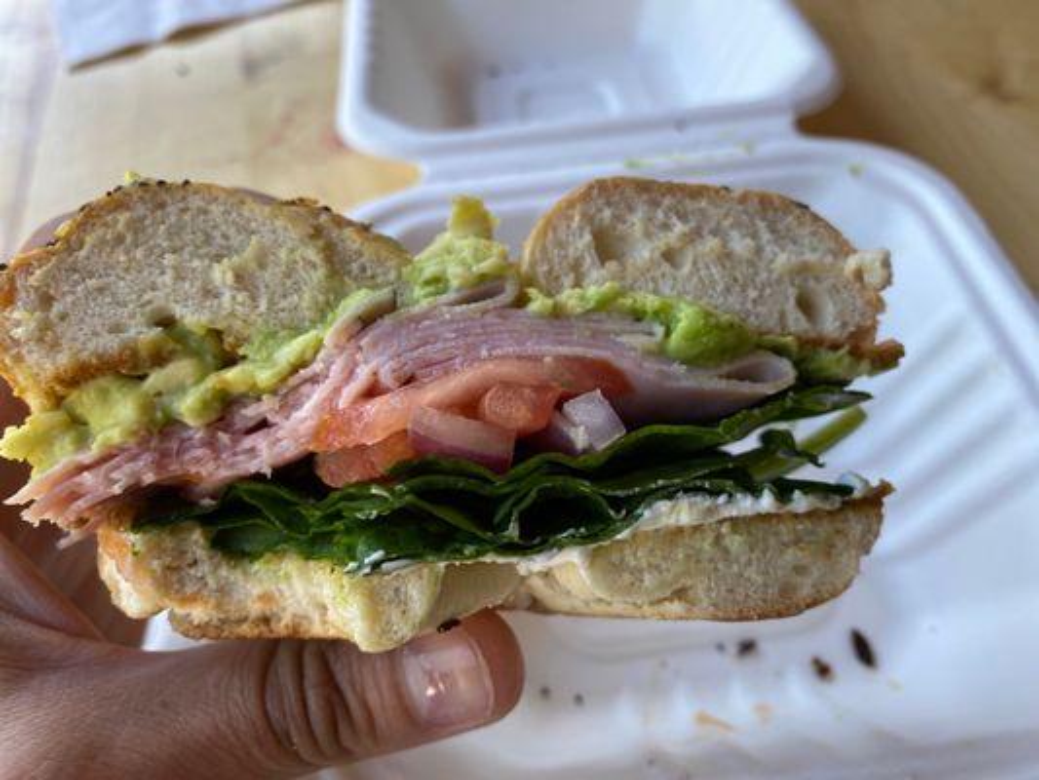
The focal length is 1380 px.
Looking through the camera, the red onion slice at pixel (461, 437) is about 181 mm away.
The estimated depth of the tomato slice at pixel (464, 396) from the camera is 180 mm.
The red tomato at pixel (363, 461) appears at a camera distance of 185 mm.
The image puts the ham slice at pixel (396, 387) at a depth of 181 mm.
